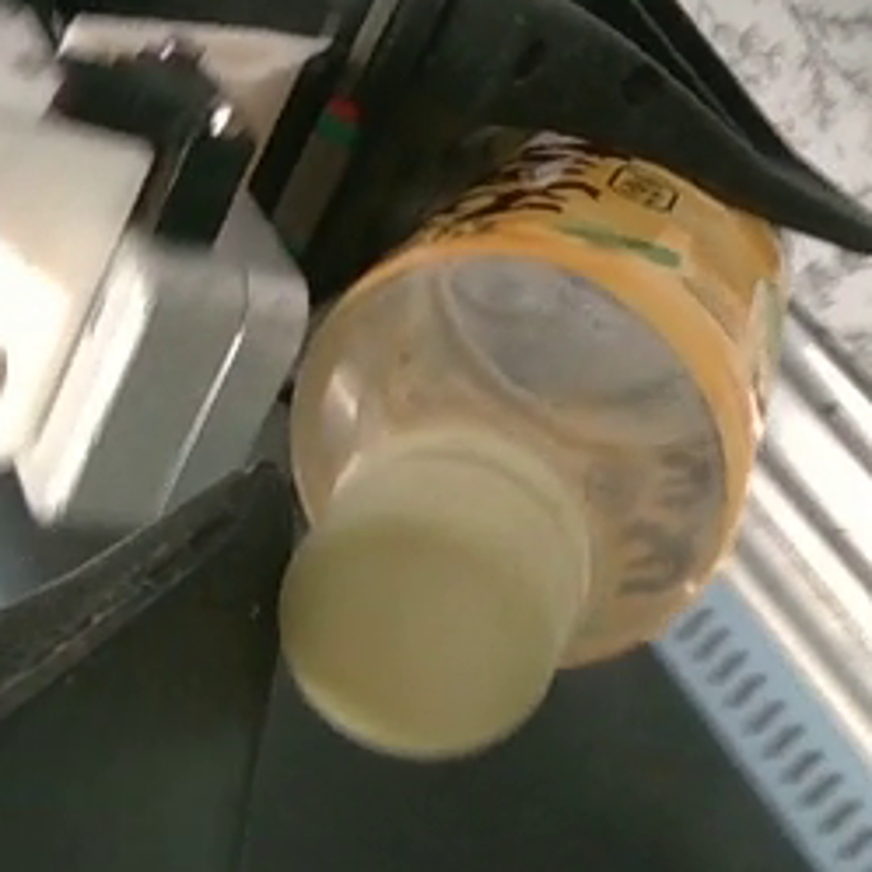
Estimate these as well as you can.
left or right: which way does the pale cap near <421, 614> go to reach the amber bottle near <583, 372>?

Right

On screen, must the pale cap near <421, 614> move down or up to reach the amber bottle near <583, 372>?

Up

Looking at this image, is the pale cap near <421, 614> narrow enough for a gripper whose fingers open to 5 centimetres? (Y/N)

Y

